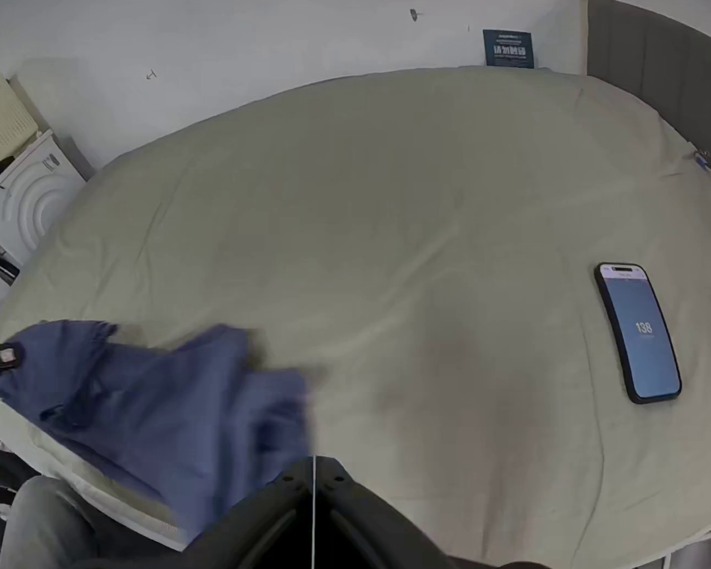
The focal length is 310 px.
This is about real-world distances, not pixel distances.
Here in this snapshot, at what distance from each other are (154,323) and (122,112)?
50.63 inches

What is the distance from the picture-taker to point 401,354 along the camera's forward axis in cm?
26.4

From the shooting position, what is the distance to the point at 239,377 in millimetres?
265

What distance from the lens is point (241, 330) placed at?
311 millimetres

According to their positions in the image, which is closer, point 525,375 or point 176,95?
point 525,375

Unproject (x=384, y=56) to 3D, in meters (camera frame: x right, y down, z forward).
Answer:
(0.122, -0.783, 0.890)

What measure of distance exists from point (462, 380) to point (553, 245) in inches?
7.65

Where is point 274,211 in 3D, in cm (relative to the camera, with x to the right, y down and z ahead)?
(-11.4, -10.7, 43.2)

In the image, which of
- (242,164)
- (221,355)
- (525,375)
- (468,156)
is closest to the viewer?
(525,375)

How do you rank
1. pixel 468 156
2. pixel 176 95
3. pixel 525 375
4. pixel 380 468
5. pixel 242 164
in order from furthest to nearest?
pixel 176 95, pixel 242 164, pixel 468 156, pixel 525 375, pixel 380 468

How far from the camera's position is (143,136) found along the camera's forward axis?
1.09 metres

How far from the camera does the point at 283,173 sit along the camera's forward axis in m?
0.50

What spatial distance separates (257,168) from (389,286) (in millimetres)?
384

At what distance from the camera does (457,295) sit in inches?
11.45

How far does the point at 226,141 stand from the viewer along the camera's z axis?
71.0cm

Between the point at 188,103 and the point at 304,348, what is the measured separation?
1.24 meters

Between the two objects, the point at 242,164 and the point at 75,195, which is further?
the point at 75,195

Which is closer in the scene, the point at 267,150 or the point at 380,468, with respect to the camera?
the point at 380,468

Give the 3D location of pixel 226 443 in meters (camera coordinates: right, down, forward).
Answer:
(-0.108, 0.133, 0.224)

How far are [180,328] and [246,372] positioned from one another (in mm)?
125

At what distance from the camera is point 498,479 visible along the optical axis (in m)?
0.19

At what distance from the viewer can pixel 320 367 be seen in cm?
26.9

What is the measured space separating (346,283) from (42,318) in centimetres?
67.5
